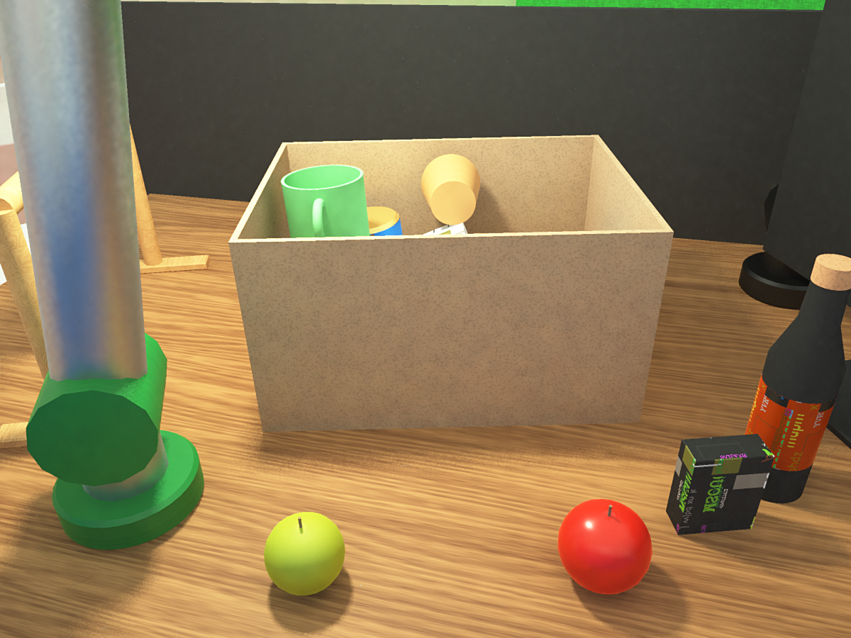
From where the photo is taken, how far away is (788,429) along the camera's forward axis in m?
0.597

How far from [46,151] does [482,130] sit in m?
0.775

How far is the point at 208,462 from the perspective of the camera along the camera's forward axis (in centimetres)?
70.0

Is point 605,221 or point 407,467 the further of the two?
point 605,221

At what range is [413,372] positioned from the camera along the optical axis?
27.63 inches

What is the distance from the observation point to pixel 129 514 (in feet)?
1.955

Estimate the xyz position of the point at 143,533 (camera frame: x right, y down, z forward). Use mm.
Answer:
(-244, 186, 604)

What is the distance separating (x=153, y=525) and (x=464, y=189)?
0.473 meters

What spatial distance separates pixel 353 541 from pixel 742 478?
0.334 m

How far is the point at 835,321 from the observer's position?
554 mm

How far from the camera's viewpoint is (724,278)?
101.2cm

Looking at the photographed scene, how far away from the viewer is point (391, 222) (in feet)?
2.743

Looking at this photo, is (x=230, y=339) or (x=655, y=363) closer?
(x=655, y=363)

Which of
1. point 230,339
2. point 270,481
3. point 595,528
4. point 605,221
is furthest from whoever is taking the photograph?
point 230,339

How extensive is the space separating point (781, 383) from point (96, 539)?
23.45 inches

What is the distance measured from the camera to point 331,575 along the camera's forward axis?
1.791ft

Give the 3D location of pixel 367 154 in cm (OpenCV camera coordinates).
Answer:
(-7.3, -20.9, 88.5)
